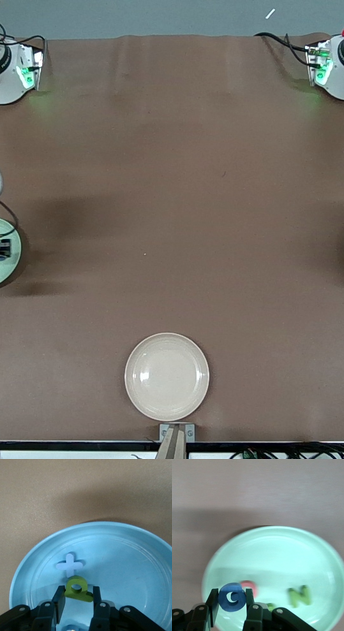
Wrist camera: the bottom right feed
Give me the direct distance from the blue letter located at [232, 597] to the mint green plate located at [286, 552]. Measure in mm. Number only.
103

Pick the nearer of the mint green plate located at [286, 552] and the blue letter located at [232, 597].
blue letter

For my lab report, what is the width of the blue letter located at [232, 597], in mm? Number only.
29

